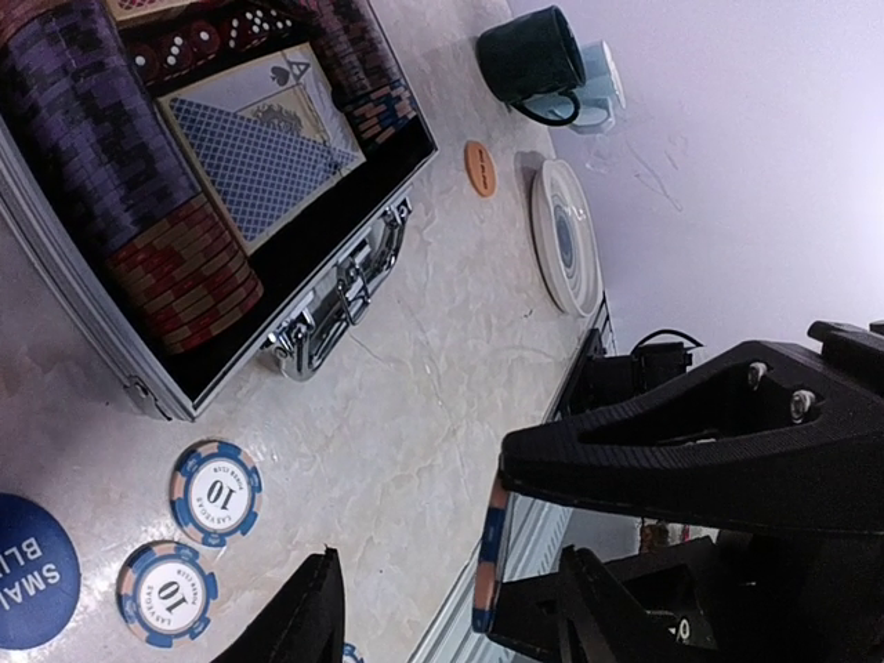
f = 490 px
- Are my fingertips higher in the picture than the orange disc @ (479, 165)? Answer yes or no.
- No.
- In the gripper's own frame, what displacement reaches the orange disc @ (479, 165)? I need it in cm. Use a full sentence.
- The fingertips will meet the orange disc @ (479, 165) after a gripper-frame move of 3.1 centimeters to the right, 4.1 centimeters up and 34.5 centimeters forward.
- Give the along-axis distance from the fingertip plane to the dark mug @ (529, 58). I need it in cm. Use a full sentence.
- The axial distance from the jaws to the dark mug @ (529, 58) is 40.8 centimeters.
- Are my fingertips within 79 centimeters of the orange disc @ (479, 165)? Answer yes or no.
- yes
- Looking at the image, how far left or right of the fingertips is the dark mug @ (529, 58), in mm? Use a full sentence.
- To line the gripper up with the dark mug @ (529, 58), it needs to move 81 millimeters to the right.
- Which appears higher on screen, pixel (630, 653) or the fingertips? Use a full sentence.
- The fingertips are higher in the picture.
